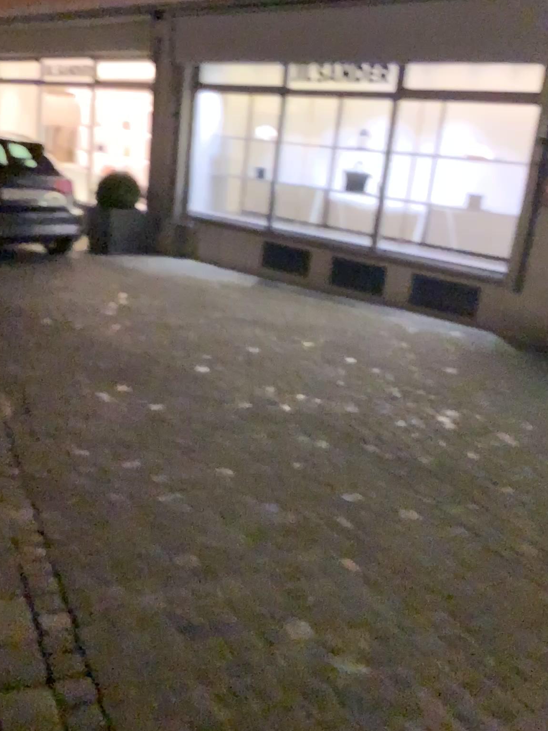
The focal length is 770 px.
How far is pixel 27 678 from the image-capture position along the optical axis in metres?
2.03

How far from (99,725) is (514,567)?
1612 millimetres

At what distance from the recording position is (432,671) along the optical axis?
86.1 inches

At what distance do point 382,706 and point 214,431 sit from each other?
2.14 meters

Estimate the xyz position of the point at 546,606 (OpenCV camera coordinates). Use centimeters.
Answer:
(91, 81, 257)

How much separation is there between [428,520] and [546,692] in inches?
42.5

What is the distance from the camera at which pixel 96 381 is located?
4647mm

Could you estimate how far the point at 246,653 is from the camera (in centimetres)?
222

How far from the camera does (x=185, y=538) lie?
2849 millimetres

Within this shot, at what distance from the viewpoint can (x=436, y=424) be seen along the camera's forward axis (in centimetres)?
440

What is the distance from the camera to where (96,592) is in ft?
8.04

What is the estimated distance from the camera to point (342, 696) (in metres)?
2.06

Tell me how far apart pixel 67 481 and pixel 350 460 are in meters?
1.35

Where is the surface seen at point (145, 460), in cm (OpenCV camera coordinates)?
(-59, 44, 357)

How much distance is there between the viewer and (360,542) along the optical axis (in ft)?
9.64

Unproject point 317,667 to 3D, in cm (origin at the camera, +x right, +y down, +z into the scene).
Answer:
(12, 85, 217)

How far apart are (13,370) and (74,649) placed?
9.34 ft
